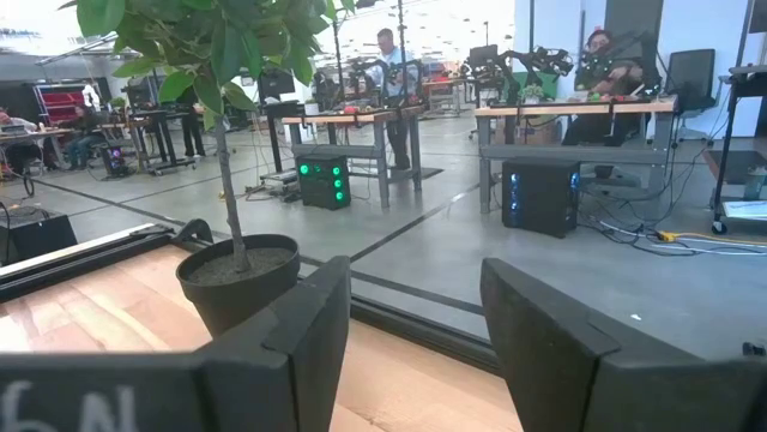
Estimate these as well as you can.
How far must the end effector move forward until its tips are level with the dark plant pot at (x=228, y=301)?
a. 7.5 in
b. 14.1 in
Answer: a.
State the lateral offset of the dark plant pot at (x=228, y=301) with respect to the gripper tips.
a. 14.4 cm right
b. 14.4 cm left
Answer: b.
